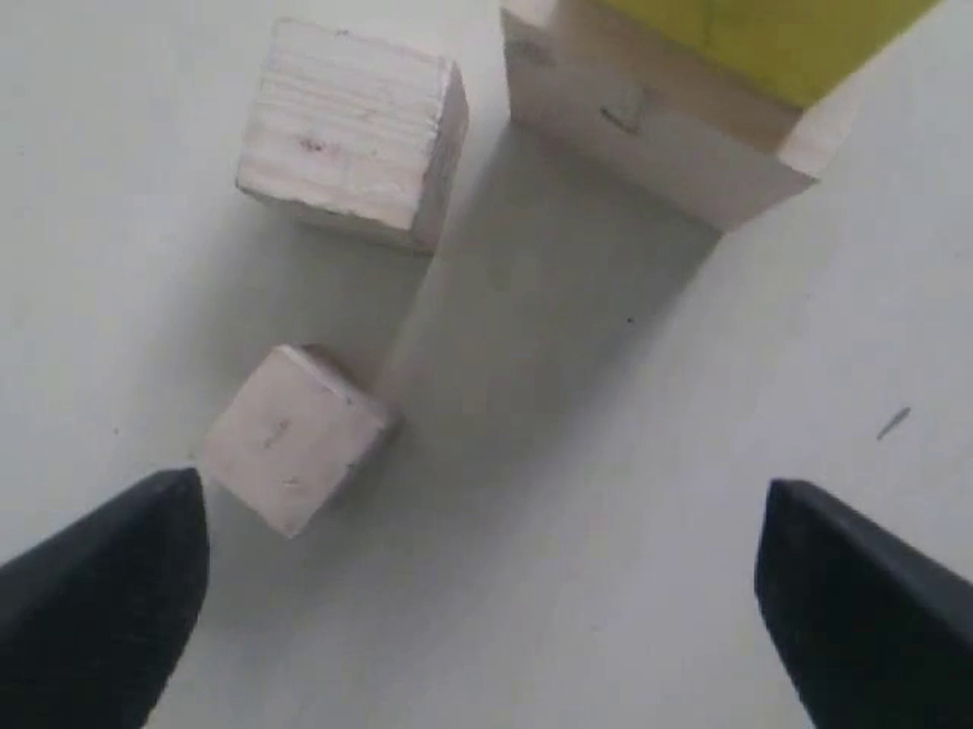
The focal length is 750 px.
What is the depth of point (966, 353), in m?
0.236
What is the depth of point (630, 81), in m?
0.167
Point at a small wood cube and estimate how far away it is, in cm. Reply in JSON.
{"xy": [356, 129], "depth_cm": 19.9}
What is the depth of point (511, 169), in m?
0.246
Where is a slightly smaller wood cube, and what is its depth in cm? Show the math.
Position in the image: (295, 433)
Endpoints: (239, 392), (344, 482)
Span in the image = √((344 - 239)² + (482 - 392)²) = 138 px
Actual span ≈ 3.9 cm
Distance from the camera = focal length × actual span / span in the image = 750 × 3.9 / 138 = 21.2 cm
